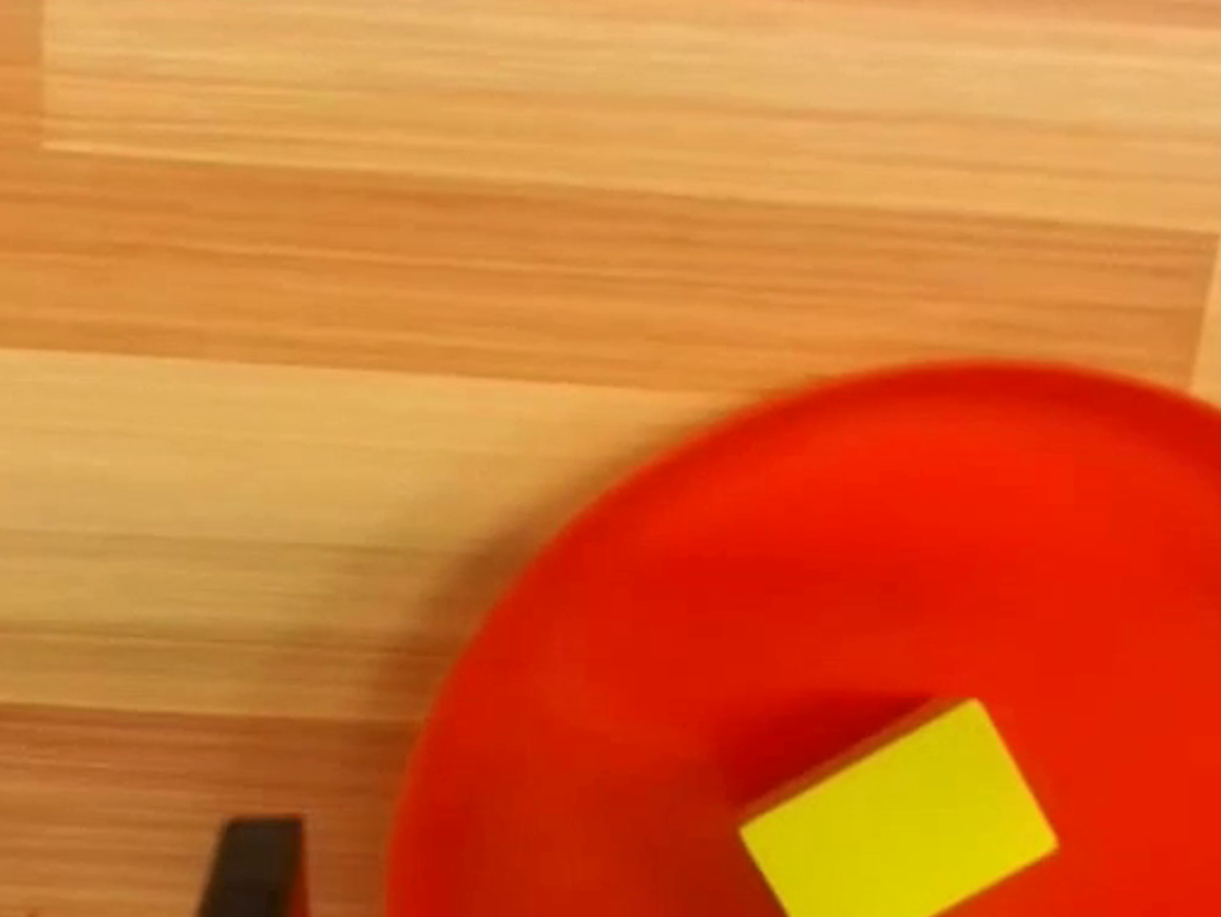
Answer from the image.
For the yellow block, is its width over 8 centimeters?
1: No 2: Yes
1
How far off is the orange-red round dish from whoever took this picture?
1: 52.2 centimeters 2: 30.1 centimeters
2
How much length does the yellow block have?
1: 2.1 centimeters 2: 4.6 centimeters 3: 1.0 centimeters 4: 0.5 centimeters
2
